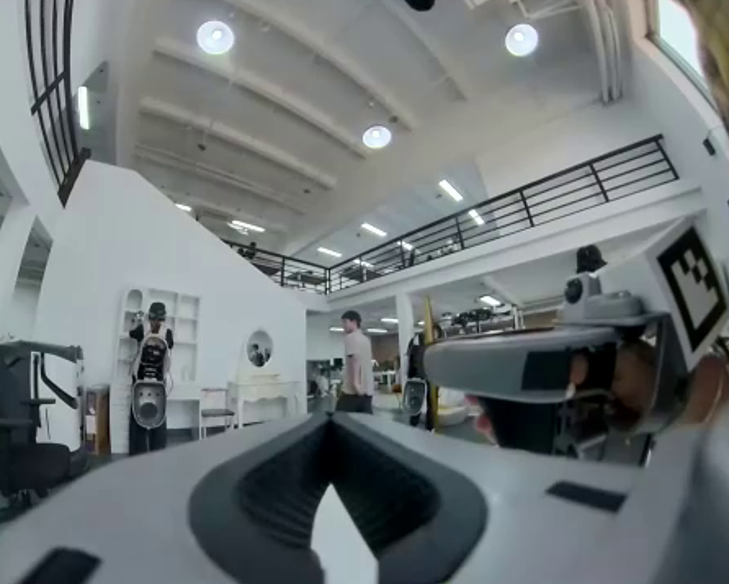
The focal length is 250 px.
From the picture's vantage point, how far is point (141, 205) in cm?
238.4

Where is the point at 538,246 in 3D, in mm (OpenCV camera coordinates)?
(2648, -682, 3400)

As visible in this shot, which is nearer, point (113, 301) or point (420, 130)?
point (113, 301)

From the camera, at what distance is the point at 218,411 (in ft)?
8.033

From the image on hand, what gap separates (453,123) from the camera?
4.353m

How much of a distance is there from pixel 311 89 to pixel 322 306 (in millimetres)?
4777

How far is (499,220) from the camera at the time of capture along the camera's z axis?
13.149ft

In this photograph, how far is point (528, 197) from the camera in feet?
11.640

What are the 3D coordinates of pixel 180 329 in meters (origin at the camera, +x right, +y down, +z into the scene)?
(-2.251, 0.473, 2.538)

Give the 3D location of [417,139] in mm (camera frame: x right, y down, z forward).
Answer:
(1209, -3263, 4859)

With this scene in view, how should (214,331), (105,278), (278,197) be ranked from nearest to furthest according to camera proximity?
(105,278) → (214,331) → (278,197)

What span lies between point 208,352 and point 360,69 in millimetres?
5148

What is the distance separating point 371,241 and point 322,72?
5.171 m

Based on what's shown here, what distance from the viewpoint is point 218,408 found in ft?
8.495

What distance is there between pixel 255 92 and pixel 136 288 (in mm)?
3976

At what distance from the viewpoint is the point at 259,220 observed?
7057 mm

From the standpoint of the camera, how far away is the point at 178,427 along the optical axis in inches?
92.41

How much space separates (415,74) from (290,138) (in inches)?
113.50

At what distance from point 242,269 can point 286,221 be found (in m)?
4.580

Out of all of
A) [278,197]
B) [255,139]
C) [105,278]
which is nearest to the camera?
[105,278]

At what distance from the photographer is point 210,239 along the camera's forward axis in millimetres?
3126

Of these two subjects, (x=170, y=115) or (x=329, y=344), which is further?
(x=329, y=344)
